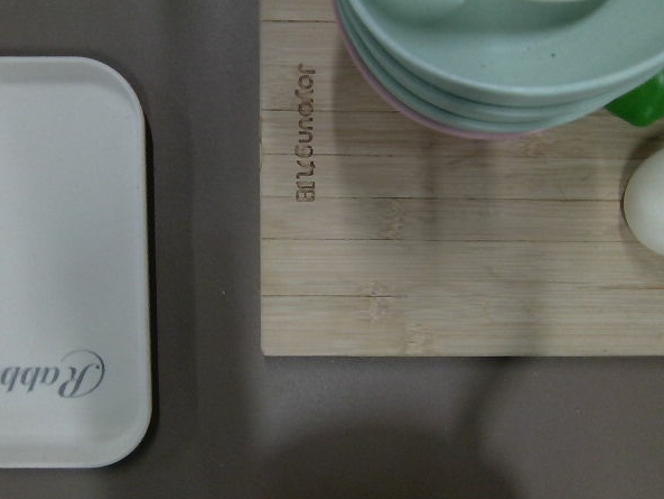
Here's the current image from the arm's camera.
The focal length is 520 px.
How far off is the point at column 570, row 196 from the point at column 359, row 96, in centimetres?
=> about 12.6 centimetres
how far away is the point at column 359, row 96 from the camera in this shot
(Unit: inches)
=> about 10.7 inches
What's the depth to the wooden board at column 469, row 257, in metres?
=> about 0.283 metres
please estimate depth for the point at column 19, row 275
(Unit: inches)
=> about 11.4 inches
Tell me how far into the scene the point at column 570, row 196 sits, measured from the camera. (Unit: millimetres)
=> about 282 millimetres
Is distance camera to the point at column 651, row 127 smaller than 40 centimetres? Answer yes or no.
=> yes
